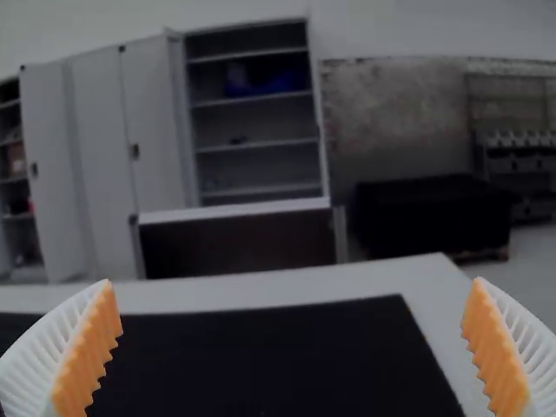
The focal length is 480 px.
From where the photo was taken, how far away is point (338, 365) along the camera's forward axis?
68.5 cm

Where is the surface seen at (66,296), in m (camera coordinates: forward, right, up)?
(1.124, -0.570, -0.207)

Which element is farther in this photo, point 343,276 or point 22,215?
point 22,215

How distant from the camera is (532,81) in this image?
149.87 inches

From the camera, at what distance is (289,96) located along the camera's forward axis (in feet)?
12.71

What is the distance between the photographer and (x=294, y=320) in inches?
34.12

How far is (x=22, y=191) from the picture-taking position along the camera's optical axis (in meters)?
4.11

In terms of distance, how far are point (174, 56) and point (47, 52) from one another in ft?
4.83

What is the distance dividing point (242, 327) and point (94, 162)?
3252 mm

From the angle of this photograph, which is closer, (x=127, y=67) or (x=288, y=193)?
(x=127, y=67)

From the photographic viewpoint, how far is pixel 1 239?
3.89 metres

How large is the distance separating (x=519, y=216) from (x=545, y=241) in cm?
41.8

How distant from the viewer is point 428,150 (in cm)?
404.6

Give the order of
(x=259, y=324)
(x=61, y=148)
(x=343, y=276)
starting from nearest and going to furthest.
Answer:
(x=259, y=324) → (x=343, y=276) → (x=61, y=148)

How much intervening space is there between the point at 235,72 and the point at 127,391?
3.40 m

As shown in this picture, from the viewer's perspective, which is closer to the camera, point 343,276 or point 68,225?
point 343,276

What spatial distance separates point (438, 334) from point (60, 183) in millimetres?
3519

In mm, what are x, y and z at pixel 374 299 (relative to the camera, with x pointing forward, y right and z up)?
(924, 178, -161)

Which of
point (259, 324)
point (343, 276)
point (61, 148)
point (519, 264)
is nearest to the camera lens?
point (259, 324)

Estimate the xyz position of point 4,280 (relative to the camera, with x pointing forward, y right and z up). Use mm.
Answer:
(3857, -2707, -608)

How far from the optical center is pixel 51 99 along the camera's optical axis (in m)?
3.40

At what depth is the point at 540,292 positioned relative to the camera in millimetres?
2555

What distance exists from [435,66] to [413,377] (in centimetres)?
378.1
